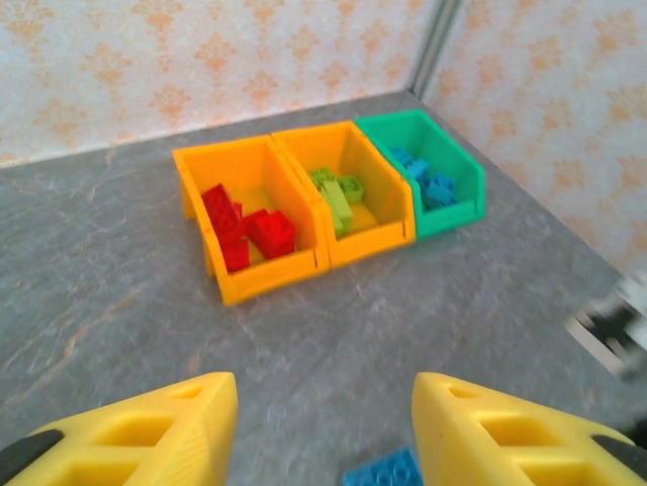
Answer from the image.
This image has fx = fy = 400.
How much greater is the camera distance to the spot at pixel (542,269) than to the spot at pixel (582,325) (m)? approximately 0.310 meters
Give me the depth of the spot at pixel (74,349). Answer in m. approximately 0.365 meters
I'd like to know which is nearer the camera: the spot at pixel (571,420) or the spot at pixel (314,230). the spot at pixel (571,420)
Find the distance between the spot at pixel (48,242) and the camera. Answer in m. approximately 0.432 meters
